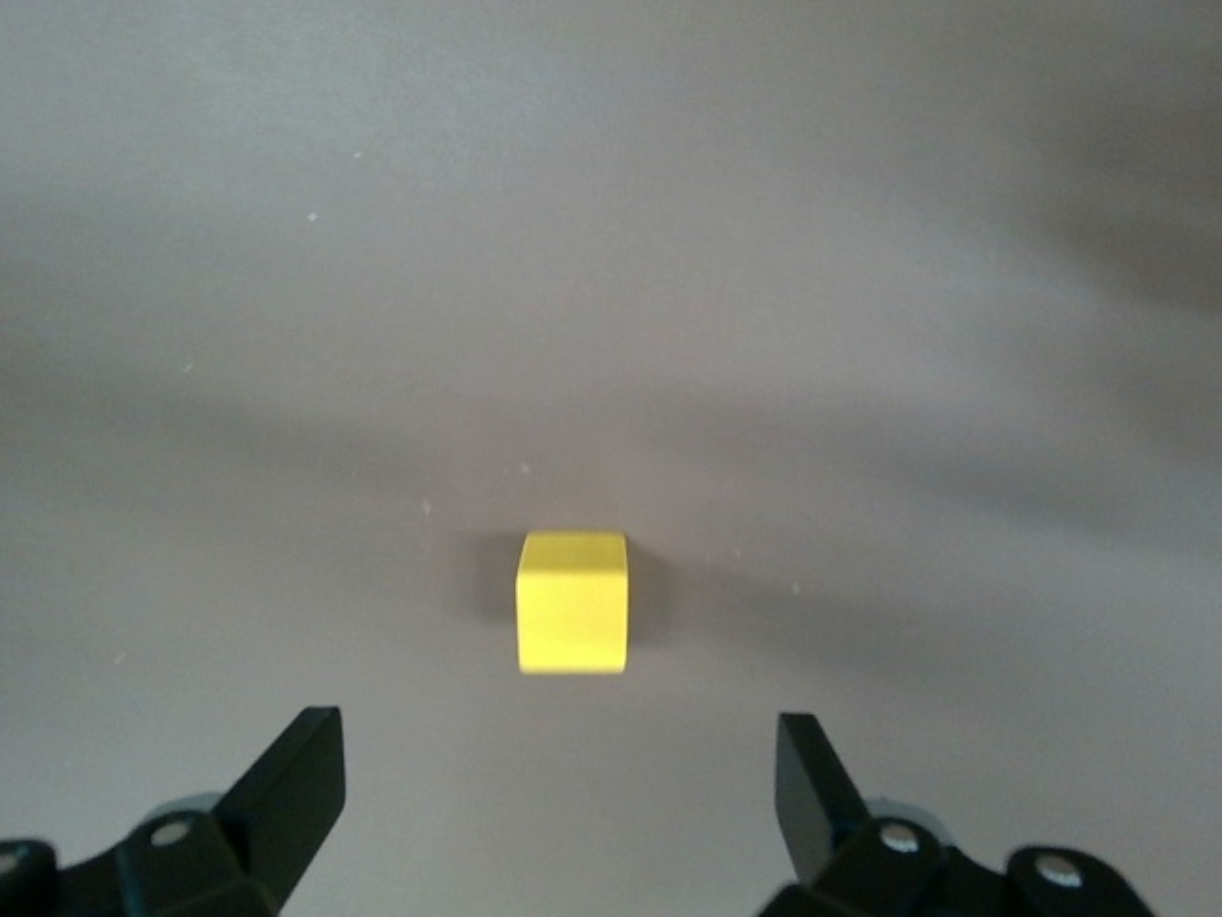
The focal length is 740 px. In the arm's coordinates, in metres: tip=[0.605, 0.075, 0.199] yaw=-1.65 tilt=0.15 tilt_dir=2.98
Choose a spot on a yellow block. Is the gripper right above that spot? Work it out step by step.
Yellow block: pixel (569, 572)
Spot straight below the gripper: (594, 475)
Error right in the image ≈ -0.009 m
Error up in the image ≈ -0.033 m
Image right, in the arm's axes = (cos(yaw), sin(yaw)) = (cos(-1.65), sin(-1.65)) = (-0.079, -0.997)
Image up, in the arm's axes = (-sin(yaw), cos(yaw)) = (0.997, -0.079)
Move = error right × image right + error up × image up = -0.009 × (-0.079, -0.997) + (-0.033) × (0.997, -0.079) = (-0.032, 0.012) m
Target = tip + move = (0.605, 0.075) + (-0.032, 0.012) = (0.573, 0.087) m
Distance to move = √((-0.032)² + 0.012²) = 0.034 m
Lined up (within 0.02 m)? 0.034 ≥ 0.02, so no
